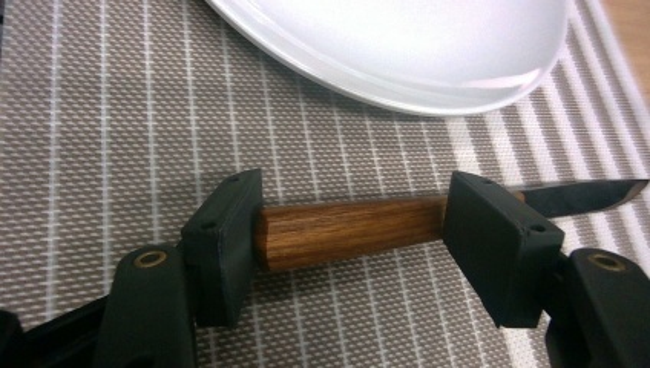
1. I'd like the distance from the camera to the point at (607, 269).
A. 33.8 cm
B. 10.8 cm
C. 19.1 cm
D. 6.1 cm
D.
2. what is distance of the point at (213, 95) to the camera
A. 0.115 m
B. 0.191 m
A.
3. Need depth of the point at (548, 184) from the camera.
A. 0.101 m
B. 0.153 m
B.
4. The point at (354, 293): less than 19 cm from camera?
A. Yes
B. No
A.
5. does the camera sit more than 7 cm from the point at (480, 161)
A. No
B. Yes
B.
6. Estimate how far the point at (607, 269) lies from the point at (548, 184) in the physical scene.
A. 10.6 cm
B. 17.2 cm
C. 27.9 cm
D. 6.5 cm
A.
